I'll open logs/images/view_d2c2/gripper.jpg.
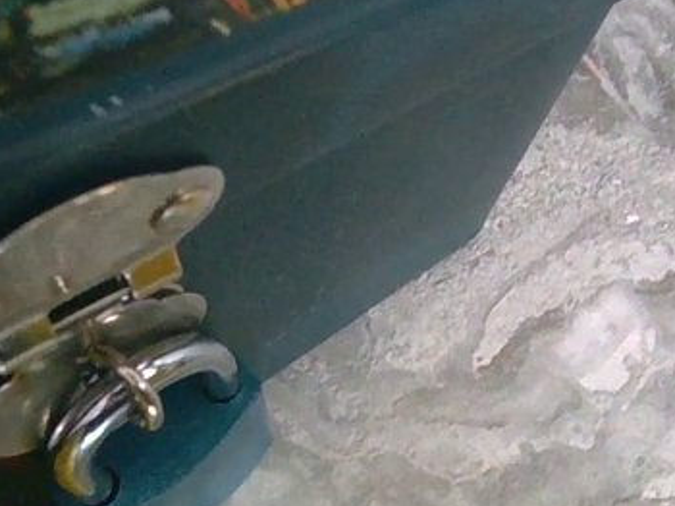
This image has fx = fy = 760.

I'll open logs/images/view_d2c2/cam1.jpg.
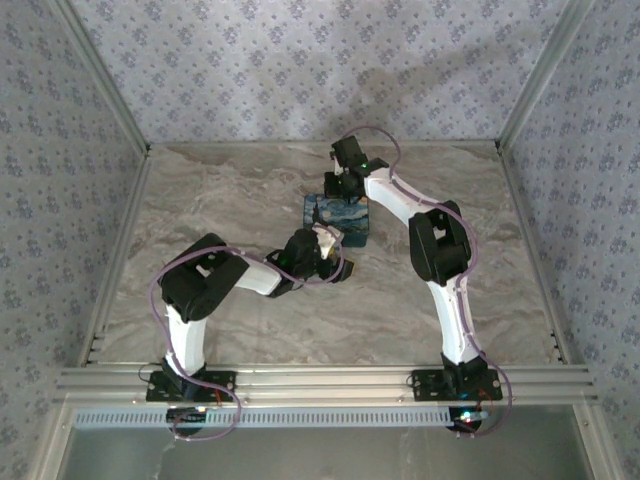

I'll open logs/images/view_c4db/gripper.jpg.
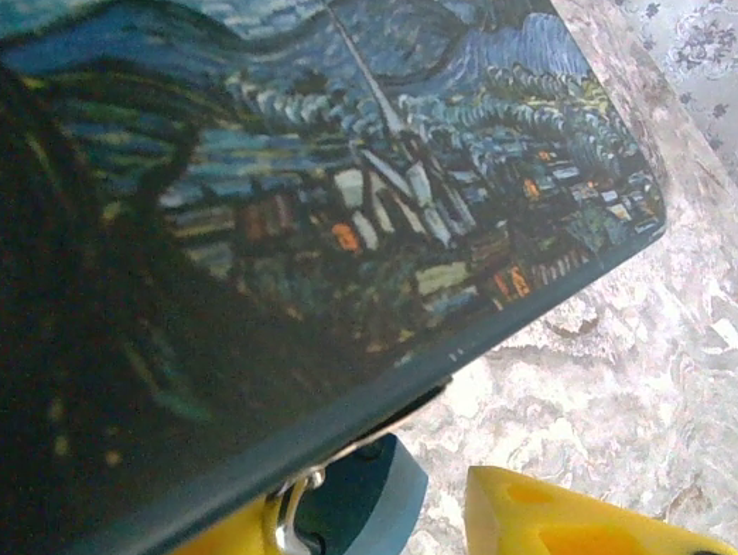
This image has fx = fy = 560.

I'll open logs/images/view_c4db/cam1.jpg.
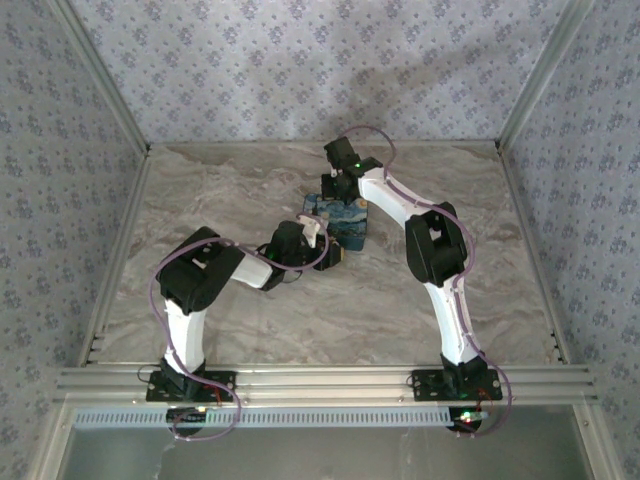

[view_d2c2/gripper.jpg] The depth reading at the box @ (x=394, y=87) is 7.1 centimeters.
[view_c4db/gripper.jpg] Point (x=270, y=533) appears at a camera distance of 7.0 centimeters.
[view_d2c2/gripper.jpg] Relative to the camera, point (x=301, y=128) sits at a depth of 6.6 centimeters.
